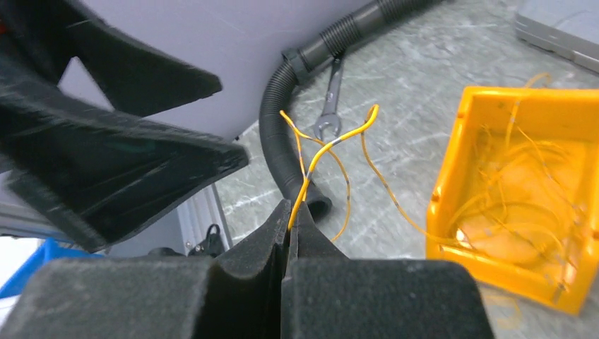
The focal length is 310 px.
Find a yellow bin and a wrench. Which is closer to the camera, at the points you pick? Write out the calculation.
Yellow bin: pixel (512, 213), depth ≈ 31.3 cm
Wrench: pixel (329, 120), depth ≈ 47.8 cm
Comparison: 31.3 < 47.8
Closer to the camera: yellow bin
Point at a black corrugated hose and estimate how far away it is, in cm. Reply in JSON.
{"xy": [354, 22], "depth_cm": 47.9}
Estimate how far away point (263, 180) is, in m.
0.51
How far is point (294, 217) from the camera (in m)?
0.12
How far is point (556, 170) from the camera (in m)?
0.31
